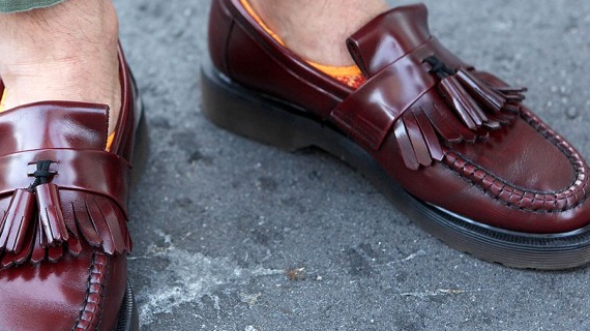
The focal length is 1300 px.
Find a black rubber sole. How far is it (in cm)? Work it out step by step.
Position in the image: (425, 215)
Opposite edges: (202, 94), (587, 262)
Size in pixels = √((587 − 202)² + (262 − 94)²) = 420 px
Real size ≈ 28.0 cm
Distance from the camera = focal length × real size / size in pixels = 1300 × 28.0 / 420 = 86.7 cm
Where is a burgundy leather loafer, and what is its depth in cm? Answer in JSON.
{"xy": [416, 136], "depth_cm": 82.3}
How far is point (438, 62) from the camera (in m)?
0.831
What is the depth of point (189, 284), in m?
0.839
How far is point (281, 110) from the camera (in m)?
0.911
